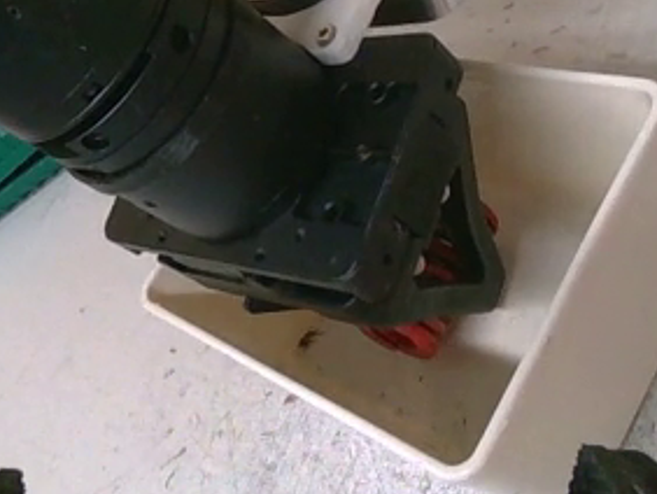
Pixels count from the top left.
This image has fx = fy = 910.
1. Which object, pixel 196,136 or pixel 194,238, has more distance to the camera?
pixel 194,238
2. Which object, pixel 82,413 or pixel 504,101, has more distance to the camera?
pixel 82,413
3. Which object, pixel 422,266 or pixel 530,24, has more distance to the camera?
pixel 530,24
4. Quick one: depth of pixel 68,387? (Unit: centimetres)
about 42 cm
